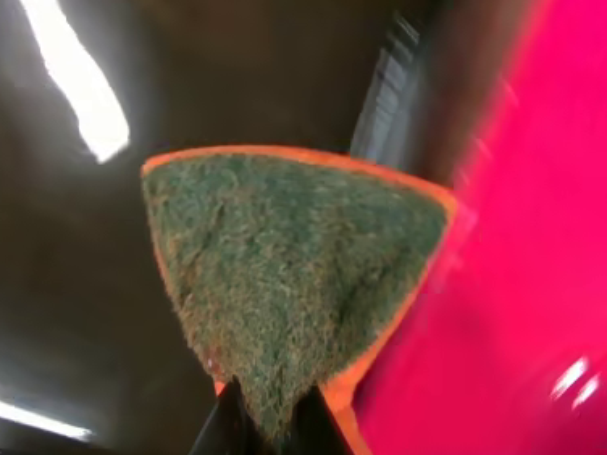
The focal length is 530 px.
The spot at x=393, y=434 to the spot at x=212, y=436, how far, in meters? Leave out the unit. 0.16
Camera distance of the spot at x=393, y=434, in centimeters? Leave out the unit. 21
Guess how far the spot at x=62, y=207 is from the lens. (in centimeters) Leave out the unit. 20
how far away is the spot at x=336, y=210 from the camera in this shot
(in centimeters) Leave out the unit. 10
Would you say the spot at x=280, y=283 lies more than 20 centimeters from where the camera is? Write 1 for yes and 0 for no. 0
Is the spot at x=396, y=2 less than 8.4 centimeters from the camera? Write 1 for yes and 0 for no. 0
